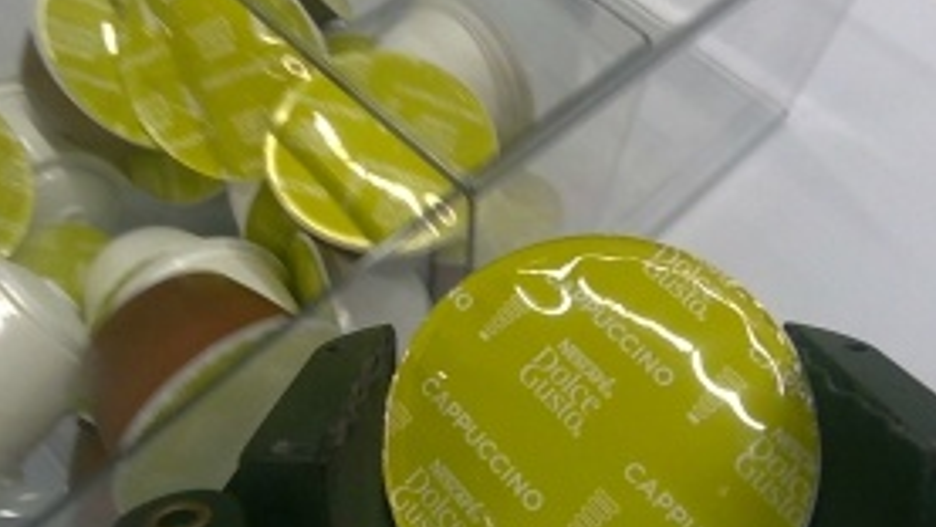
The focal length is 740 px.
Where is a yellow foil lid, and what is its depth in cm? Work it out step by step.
Pixel: (599, 430)
Endpoints: (386, 449), (816, 449)
Apparent size = 816 - 386 = 430 px
Physical size ~ 5.0 cm
Depth = focal length * physical size / apparent size = 740 * 5.0 / 430 = 8.6 cm
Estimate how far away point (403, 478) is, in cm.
8.7
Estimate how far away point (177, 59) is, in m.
0.180
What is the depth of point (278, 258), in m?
0.192
